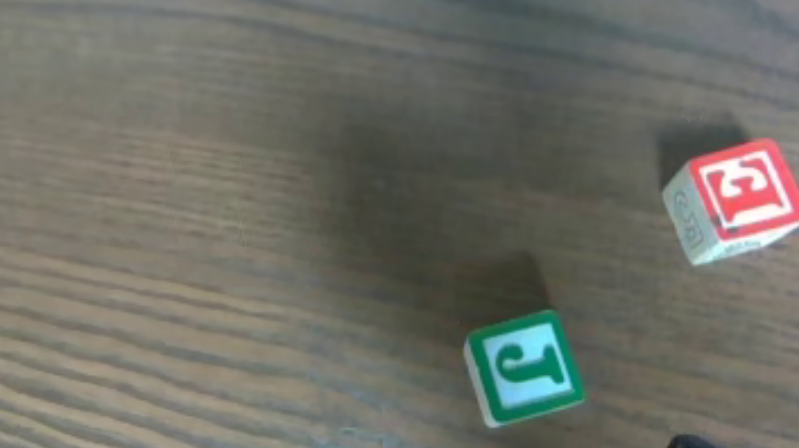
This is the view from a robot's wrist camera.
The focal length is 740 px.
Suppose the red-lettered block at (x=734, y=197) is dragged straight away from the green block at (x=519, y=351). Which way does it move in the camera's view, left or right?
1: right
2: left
1
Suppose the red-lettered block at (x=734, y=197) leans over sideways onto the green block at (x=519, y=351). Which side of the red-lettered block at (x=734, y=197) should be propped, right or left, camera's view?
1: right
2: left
2
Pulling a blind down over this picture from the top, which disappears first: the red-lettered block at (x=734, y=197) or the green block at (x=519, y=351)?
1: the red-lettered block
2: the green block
1
